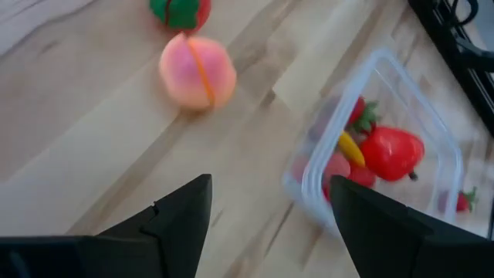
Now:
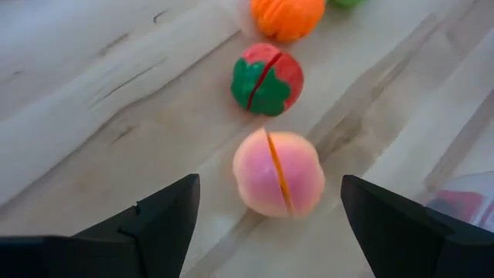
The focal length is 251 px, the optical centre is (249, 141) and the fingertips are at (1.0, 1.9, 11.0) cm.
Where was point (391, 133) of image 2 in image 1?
[292, 55]
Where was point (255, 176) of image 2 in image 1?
[178, 66]
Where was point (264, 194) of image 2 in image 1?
[186, 78]
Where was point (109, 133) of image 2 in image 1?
[32, 47]
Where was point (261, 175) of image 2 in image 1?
[183, 64]
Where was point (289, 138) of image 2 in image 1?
[205, 41]
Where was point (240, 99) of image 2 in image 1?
[158, 12]
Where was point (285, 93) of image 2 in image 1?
[195, 3]
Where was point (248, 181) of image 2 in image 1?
[173, 73]
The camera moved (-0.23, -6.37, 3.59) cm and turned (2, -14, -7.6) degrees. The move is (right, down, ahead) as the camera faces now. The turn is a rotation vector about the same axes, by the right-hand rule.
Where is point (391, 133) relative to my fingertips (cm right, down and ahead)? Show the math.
Match in image 1: (292, 55)
Lens distortion: small
Corrected for the turn = (292, 55) rotated by (-2, 14, 7.6) degrees = (370, 69)
Parallax in y = 69 - 133 = -64 px
Pixels from centre = 69 - 141 = -72 px
Depth = (focal length · move down - pixels from centre · move ahead) / parallax = (251 · (-6.37) - (-72) · 3.59) / (-64) = (-1598.87 - (-258.48)) / (-64) = -1340.39 / (-64) = 20.9 cm
Right of the camera ≈ 12.0 cm
Down from the camera ≈ -0.6 cm
From the fingertips = (right, down, depth) - fingertips = (12.0, -0.6, 20.9) - (1.0, 1.9, 11.0) = (11.0, -2.5, 9.9) cm
Between the fingers? no
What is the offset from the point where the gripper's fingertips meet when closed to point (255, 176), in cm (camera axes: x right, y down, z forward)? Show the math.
Match in image 1: (178, 66)
Lens distortion: small
Corrected for the turn = (178, 66) rotated by (-2, 14, 7.6) degrees = (251, 73)
Parallax in y = 73 - 176 = -103 px
Pixels from centre = 73 - 141 = -68 px
Depth = (focal length · move down - pixels from centre · move ahead) / parallax = (251 · (-6.37) - (-68) · 3.59) / (-103) = (-1598.87 - (-244.12)) / (-103) = -1354.75 / (-103) = 13.2 cm
Right of the camera = (x - centre x) · depth / focal length = (255 - 249) · 13.2 / 251 = 0.3 cm
Down from the camera = (y - centre y) · depth / focal length = (176 - 141) · 13.2 / 251 = 1.8 cm
From the fingertips = (right, down, depth) - fingertips = (0.3, 1.8, 13.2) - (1.0, 1.9, 11.0) = (-0.7, -0.1, 2.2) cm
Between the fingers? no
